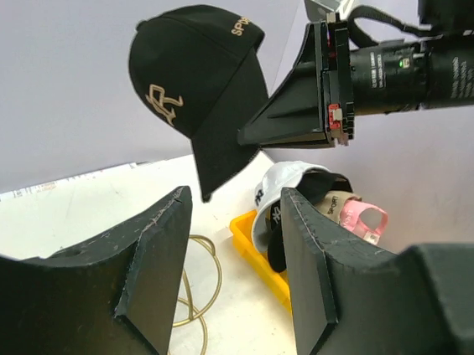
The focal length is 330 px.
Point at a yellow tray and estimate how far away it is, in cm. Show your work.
Location: (276, 281)
Edges: (239, 217), (282, 305)
Size in the image = sqrt((282 - 239)**2 + (305 - 217)**2) = 98 px
Actual size ~ 19.2 cm
Depth = focal length * actual size / size in the image = 330 * 19.2 / 98 = 64.7 cm
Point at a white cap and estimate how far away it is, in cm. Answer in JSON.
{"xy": [285, 174], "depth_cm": 69.3}
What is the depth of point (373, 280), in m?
0.046
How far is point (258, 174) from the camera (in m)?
0.936
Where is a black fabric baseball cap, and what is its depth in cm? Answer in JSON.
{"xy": [195, 68], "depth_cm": 32.8}
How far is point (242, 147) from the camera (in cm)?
30.3
